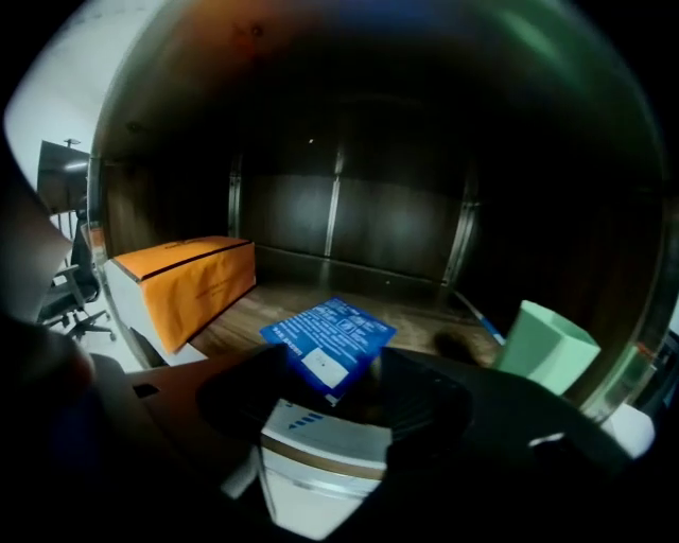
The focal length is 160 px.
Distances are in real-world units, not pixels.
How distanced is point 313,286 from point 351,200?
26.4cm

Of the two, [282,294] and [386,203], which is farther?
[386,203]

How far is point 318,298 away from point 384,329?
0.11 m

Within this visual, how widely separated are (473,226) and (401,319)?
0.34 m

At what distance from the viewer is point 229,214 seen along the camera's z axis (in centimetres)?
49.0

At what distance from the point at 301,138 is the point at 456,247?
1.751 ft

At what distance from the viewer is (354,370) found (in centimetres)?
12.3

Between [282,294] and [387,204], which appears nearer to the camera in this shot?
[282,294]

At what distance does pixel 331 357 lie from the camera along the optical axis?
0.432 feet

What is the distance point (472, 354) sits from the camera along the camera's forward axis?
0.495 feet

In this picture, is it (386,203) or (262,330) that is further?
(386,203)

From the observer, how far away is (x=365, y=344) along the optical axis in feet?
0.51

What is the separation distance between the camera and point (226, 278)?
167 millimetres

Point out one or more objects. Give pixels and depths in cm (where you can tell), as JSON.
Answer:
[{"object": "blue packet", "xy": [329, 335], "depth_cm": 16.0}, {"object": "orange box", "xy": [191, 277], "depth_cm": 11.5}, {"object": "pale green cup", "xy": [542, 346]}]

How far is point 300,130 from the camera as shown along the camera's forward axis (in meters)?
0.37

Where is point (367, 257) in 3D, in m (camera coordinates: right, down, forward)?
(0.087, -0.037, 0.442)

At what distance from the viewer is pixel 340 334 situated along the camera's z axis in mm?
164

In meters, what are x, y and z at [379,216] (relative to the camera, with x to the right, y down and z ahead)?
(0.113, -0.142, 0.406)
